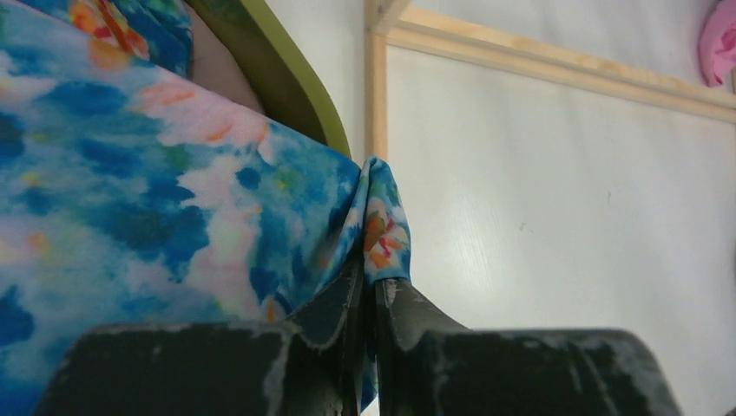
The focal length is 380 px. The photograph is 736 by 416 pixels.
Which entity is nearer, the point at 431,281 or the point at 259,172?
the point at 259,172

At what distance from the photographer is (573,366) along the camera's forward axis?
0.033m

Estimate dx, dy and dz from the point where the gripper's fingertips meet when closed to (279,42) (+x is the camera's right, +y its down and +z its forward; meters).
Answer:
(-0.041, -0.096, 0.023)

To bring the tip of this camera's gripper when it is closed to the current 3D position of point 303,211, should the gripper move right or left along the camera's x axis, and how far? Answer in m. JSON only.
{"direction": "left", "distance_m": 0.024}

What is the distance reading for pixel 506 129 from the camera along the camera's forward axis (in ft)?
1.270

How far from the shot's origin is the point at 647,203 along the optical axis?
45.5 cm

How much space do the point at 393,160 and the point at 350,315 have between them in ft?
0.851

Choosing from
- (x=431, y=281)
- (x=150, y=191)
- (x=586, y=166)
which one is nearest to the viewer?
(x=150, y=191)

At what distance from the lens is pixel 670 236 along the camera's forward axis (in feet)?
1.521

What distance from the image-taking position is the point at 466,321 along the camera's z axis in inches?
13.47

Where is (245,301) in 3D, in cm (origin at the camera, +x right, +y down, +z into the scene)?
(-4.4, 3.1, 12.7)

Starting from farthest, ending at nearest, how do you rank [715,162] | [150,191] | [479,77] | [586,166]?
[715,162] > [586,166] > [479,77] > [150,191]

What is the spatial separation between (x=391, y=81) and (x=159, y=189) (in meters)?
0.261

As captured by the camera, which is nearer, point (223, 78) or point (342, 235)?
point (342, 235)

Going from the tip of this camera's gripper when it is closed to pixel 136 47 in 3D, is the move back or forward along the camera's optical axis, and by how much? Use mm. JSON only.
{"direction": "forward", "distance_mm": 20}

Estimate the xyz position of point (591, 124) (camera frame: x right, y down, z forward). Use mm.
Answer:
(254, -100, 435)

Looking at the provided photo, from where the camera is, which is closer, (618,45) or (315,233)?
(315,233)

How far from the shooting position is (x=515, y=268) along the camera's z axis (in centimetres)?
37.0

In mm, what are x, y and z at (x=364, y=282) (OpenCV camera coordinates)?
(-3, 22, 114)

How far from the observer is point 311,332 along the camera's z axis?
0.072m

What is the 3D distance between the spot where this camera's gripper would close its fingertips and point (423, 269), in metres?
0.192

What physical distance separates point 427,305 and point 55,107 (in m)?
0.135

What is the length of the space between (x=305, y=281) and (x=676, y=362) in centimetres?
51.4

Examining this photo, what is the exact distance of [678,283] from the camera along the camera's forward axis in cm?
45.8

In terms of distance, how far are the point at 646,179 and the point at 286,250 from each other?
0.494 metres

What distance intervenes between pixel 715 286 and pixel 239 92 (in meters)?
0.614

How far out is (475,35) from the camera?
33.7 cm
